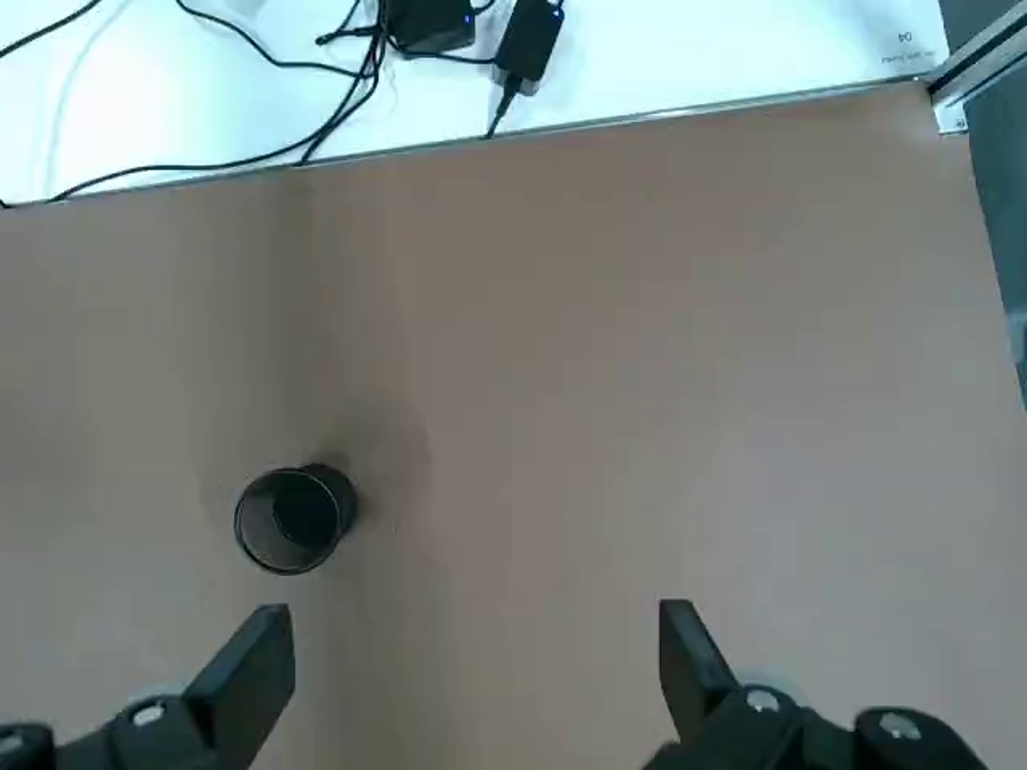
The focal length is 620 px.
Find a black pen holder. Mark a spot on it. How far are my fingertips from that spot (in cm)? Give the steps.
Where the fingertips would meet: at (481, 605), depth ≈ 15.6 cm
Black pen holder: at (294, 517), depth ≈ 61.1 cm
Ahead = object depth − fingertip depth = 61.1 − 15.6 = 45.5 cm
Right of the fingertips ≈ -20.9 cm
Down from the fingertips ≈ 7.3 cm
Distance = √(ahead² + right² + down²) = √(45.5² + (-20.9)² + 7.3²) = 50.6 cm
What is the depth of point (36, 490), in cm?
60.3
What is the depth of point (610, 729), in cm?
61.8
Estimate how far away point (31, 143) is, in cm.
62.6
